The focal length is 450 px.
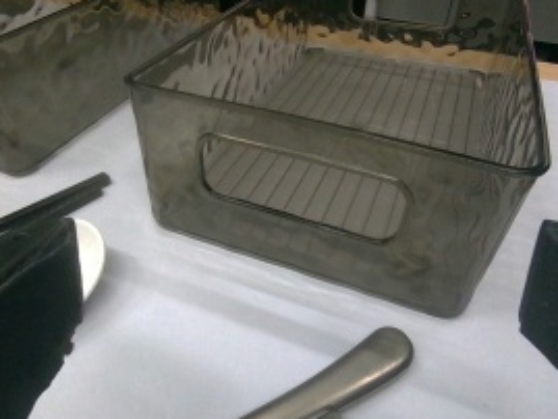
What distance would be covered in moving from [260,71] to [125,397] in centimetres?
22.8

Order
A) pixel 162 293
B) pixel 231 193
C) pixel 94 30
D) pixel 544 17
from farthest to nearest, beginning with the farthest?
pixel 544 17 > pixel 94 30 > pixel 231 193 > pixel 162 293

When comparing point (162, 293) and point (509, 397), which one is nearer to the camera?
point (509, 397)

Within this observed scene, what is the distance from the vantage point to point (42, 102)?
0.816 feet

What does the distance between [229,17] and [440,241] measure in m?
0.169

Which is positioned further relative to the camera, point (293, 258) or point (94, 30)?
point (94, 30)

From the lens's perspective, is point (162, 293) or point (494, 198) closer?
point (494, 198)

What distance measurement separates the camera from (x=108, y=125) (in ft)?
0.977

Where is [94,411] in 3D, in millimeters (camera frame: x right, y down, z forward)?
(-64, 70, 153)

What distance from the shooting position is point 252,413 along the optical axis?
0.152 metres

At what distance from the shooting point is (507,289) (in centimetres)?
20.3

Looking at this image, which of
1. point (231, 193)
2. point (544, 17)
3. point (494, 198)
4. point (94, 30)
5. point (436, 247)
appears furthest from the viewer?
point (544, 17)

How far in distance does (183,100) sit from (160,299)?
0.084m

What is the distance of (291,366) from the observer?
0.169 meters

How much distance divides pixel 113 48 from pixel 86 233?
0.158m

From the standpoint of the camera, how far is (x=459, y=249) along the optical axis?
164 mm

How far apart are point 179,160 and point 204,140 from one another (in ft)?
0.062

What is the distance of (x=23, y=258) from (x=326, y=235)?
13.1 centimetres

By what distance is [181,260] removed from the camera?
0.681ft

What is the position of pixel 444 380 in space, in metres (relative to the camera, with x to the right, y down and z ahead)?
(0.060, 0.063, 0.167)

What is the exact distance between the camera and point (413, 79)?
0.363 m

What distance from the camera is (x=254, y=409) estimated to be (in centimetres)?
15.6

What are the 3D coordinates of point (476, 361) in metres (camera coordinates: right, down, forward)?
(0.074, 0.058, 0.174)
